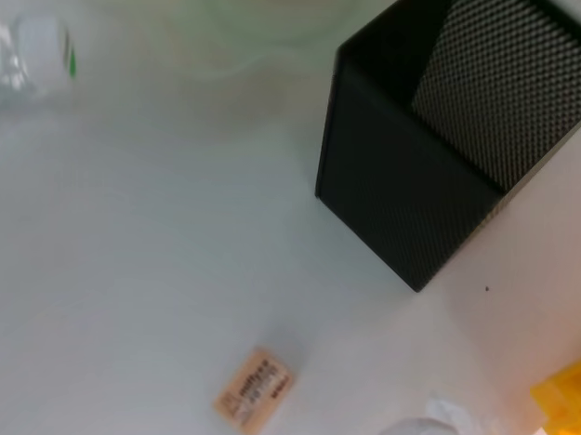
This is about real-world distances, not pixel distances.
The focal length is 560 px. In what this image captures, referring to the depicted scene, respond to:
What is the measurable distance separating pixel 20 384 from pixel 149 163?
11.8cm

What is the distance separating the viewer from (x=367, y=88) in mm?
182

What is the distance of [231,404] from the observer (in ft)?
0.774

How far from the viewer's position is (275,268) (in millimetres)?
270

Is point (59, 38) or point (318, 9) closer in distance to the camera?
point (59, 38)

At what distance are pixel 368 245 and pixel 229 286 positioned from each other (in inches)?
2.77

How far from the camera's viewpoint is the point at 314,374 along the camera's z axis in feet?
0.826

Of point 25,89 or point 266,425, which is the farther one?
point 25,89

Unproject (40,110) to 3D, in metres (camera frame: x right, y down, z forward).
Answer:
(-0.131, -0.056, 0.300)

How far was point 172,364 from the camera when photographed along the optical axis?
0.252 metres

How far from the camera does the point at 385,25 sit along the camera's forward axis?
191 mm

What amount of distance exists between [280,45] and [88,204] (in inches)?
5.35

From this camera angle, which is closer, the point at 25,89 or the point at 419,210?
the point at 419,210

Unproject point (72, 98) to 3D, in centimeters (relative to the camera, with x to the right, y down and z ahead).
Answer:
(-11.5, -6.3, 30.3)

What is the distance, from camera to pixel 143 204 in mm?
281

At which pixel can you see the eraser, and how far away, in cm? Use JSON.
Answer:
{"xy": [256, 394], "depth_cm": 23.8}

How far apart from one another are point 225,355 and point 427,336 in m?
0.093

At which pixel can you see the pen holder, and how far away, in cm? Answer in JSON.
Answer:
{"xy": [431, 181], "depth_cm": 19.0}

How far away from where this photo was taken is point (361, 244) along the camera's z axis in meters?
0.276
